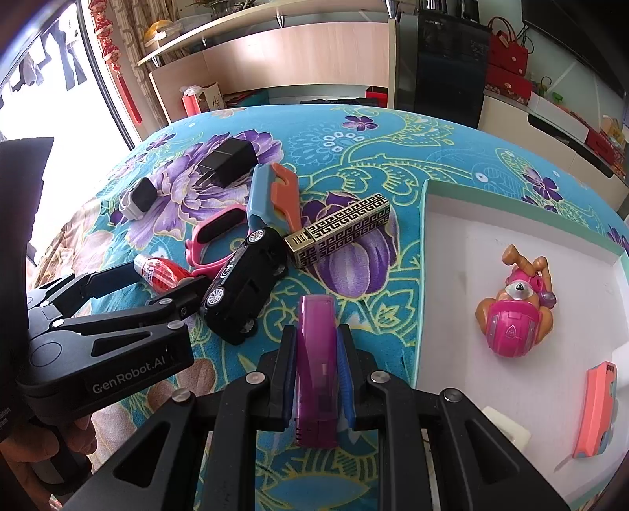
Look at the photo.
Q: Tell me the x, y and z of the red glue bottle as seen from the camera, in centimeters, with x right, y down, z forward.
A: (-10.0, 0.3, 13.7)
